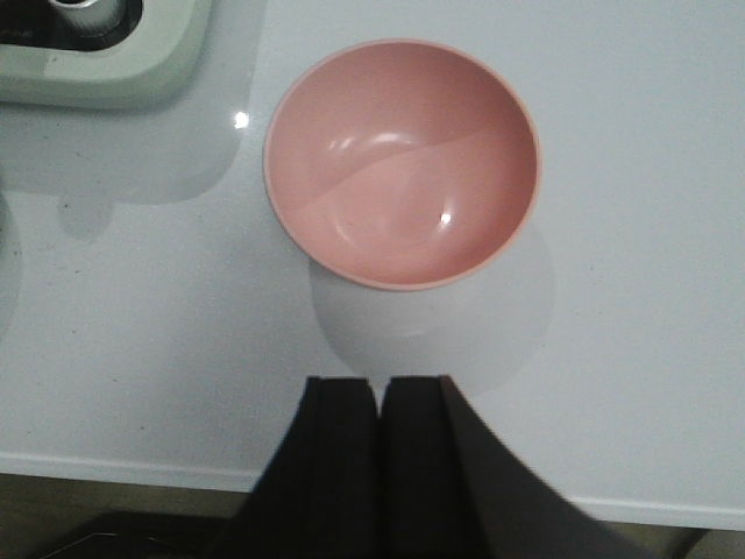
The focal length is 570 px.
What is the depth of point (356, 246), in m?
0.313
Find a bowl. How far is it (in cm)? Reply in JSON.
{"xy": [402, 165], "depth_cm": 32.2}
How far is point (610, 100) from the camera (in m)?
0.358
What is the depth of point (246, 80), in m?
0.359
